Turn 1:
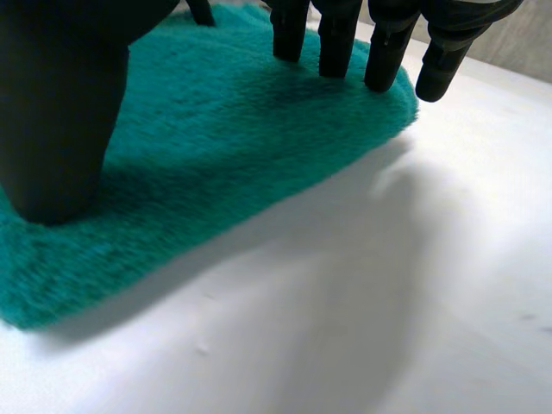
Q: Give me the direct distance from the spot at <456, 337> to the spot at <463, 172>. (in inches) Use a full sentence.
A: distance from the spot at <456, 337> to the spot at <463, 172> is roughly 4.9 inches
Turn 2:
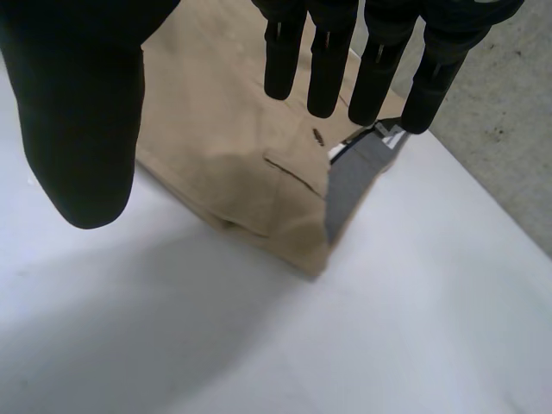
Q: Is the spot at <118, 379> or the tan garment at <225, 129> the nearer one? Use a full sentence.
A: Out of the spot at <118, 379> and the tan garment at <225, 129>, closest to the camera is the spot at <118, 379>.
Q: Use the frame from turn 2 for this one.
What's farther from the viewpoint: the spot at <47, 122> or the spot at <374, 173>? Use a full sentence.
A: Looking at the spot at <47, 122> and the spot at <374, 173>, the one further back is the spot at <374, 173>.
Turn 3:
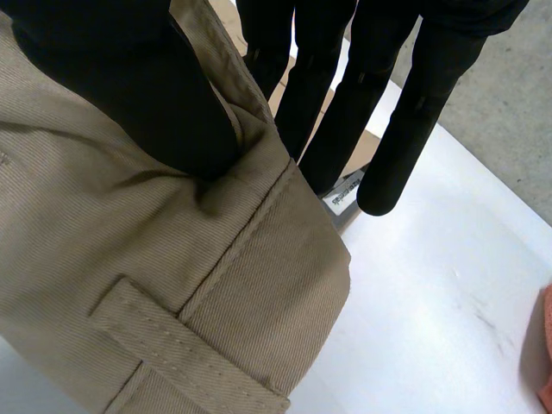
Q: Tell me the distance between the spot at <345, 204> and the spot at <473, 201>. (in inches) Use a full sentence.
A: Measured point to point, the spot at <345, 204> and the spot at <473, 201> are 9.8 inches apart.
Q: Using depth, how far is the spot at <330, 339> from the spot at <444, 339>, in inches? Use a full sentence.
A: The straight-line distance between the spot at <330, 339> and the spot at <444, 339> is 3.7 inches.
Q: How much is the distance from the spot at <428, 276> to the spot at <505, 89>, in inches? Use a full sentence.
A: The 3D distance between the spot at <428, 276> and the spot at <505, 89> comes to 16.7 inches.
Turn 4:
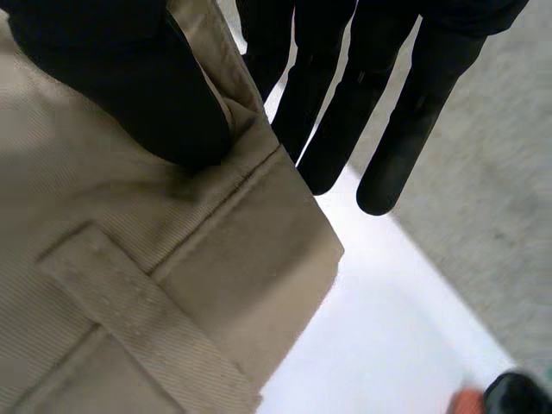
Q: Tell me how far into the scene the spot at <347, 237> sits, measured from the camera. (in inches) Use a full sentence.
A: The camera depth at the spot at <347, 237> is 15.6 inches.
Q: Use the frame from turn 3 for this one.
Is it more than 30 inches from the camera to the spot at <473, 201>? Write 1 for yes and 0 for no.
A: 0
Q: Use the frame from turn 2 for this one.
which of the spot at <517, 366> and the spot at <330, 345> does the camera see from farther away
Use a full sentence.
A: Between the spot at <517, 366> and the spot at <330, 345>, the greater distance from the camera belongs to the spot at <517, 366>.
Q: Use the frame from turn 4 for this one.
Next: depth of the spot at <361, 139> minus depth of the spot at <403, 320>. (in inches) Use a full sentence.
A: Subtracting the depth of the spot at <403, 320> from that of the spot at <361, 139> gives 9.1 inches.
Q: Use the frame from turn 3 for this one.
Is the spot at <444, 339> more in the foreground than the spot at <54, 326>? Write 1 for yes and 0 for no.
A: 0
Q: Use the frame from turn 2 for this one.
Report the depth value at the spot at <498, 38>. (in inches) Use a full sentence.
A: The spot at <498, 38> appears at a camera distance of 20.7 inches.
